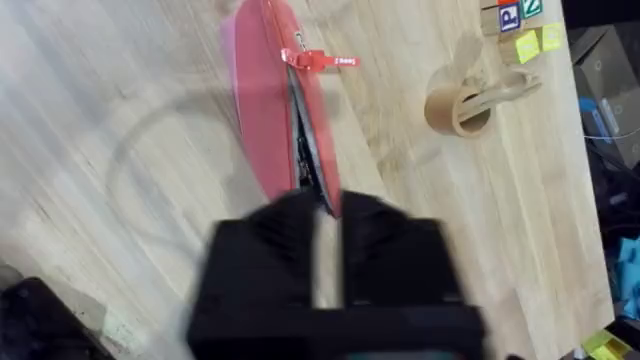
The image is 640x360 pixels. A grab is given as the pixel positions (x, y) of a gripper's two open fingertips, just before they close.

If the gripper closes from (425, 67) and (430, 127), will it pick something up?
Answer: No

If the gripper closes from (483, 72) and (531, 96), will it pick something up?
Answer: Yes

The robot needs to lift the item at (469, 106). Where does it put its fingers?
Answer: [[499, 118], [504, 50]]

